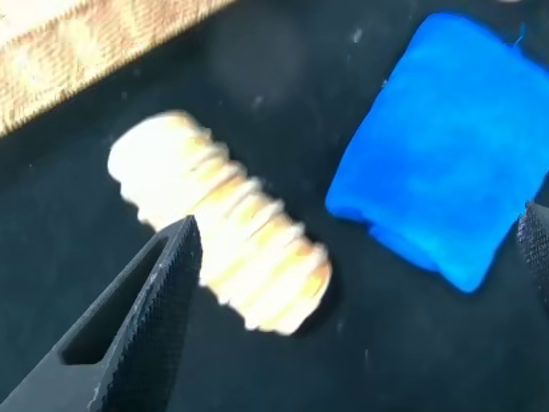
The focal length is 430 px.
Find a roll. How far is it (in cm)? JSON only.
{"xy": [220, 240], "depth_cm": 23.6}
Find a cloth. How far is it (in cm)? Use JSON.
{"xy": [460, 134], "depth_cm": 26.3}
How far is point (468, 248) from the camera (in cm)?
23.9
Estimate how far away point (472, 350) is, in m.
0.278
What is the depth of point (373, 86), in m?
0.291
